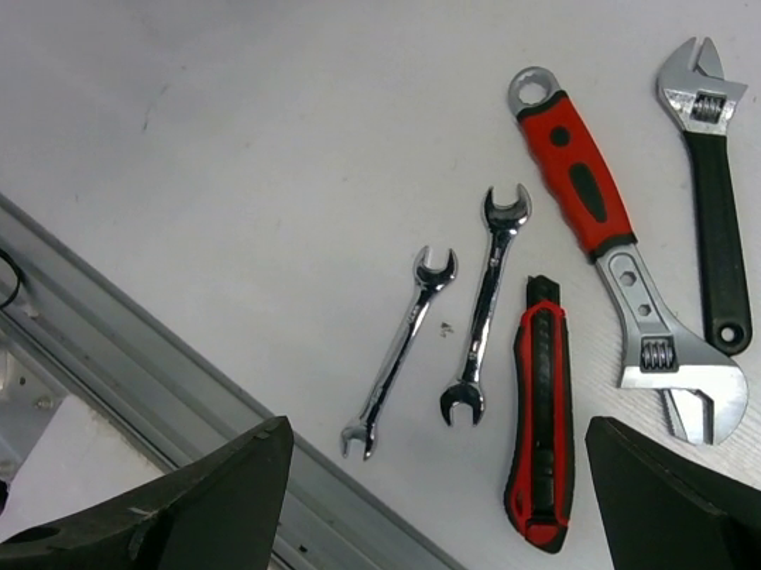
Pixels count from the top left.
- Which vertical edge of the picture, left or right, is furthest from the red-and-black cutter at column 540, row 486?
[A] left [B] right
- A
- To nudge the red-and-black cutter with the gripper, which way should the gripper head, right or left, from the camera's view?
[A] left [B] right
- B
